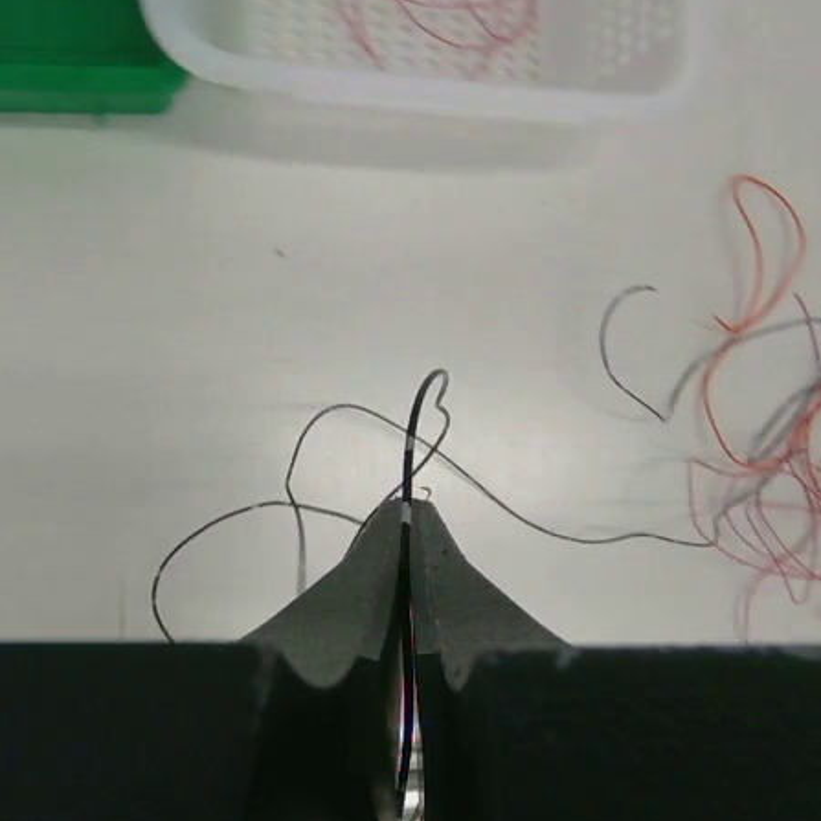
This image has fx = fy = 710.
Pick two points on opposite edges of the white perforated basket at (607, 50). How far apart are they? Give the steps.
Physical size ≈ 25.5 cm
Edges: (164, 49), (698, 49)
Apparent size = 698 - 164 = 534 px
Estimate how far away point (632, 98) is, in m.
0.34
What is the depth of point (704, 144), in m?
0.46
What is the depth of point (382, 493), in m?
0.42
